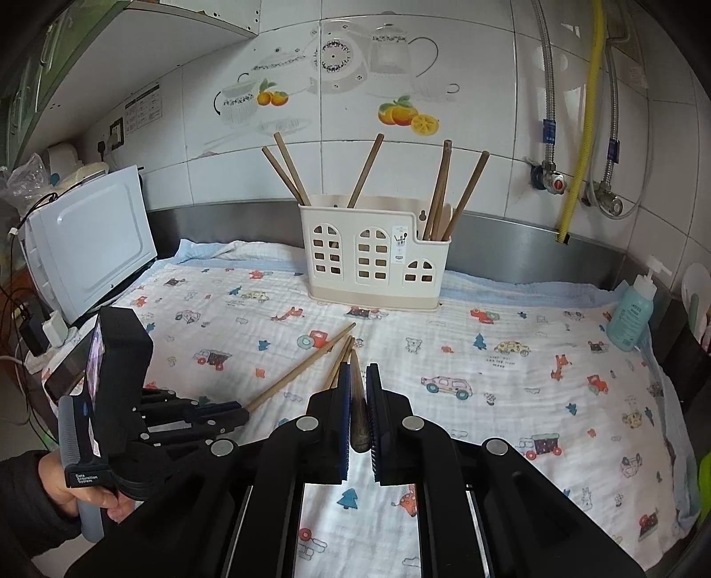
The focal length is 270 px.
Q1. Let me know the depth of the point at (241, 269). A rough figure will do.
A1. Its depth is about 0.48 metres.

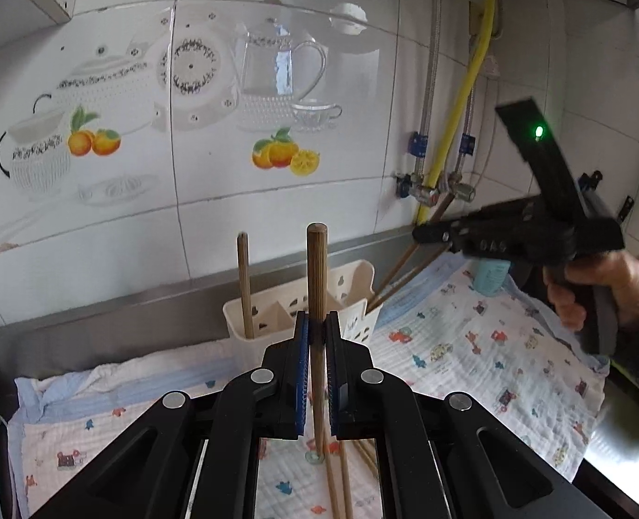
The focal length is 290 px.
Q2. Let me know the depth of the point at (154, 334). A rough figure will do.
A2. Its depth is about 0.34 metres.

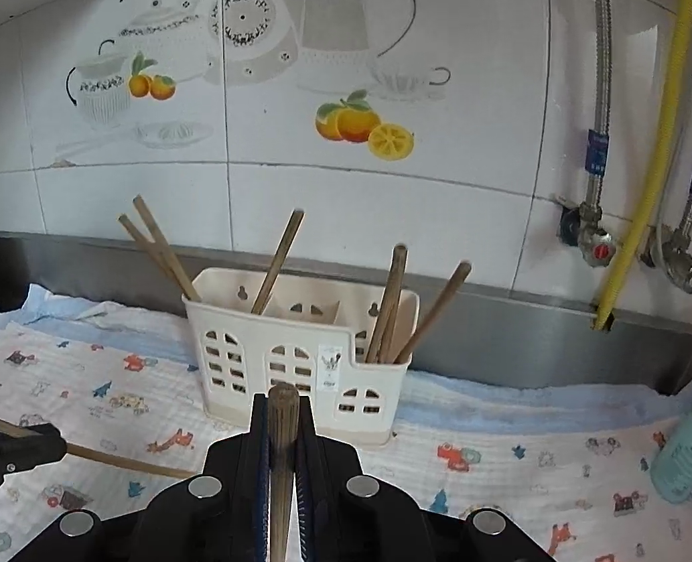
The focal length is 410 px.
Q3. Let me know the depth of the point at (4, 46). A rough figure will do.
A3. Its depth is about 0.38 metres.

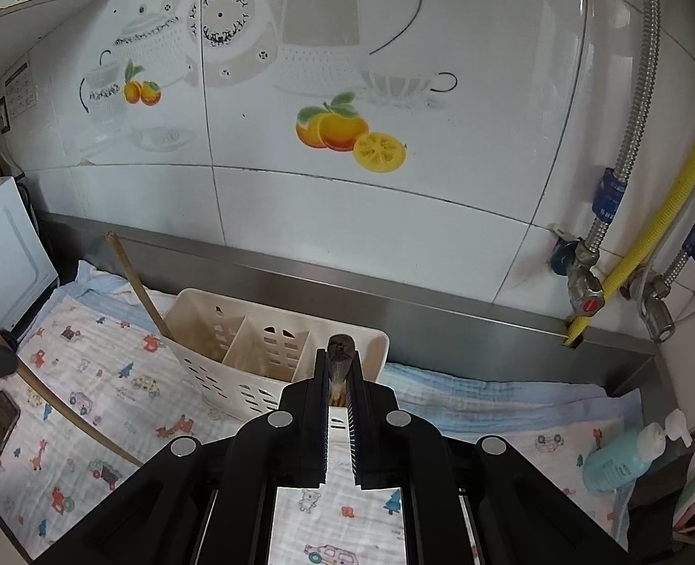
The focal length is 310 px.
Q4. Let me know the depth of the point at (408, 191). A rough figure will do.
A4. Its depth is about 0.27 metres.

